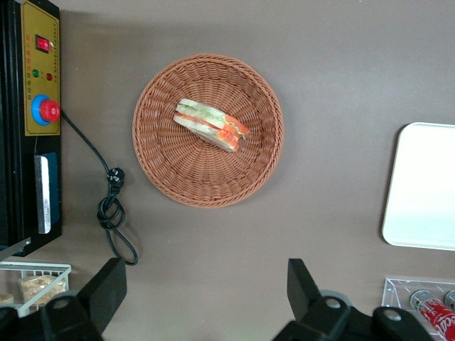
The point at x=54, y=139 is 0.032 m above the tabletop.
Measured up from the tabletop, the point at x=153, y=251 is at 0.000 m.
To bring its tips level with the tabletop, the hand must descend 0.437 m.
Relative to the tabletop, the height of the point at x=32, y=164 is 0.095 m.
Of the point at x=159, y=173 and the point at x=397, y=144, the point at x=159, y=173 is higher.
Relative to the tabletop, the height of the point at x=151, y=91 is 0.048 m.
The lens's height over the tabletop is 0.590 m.
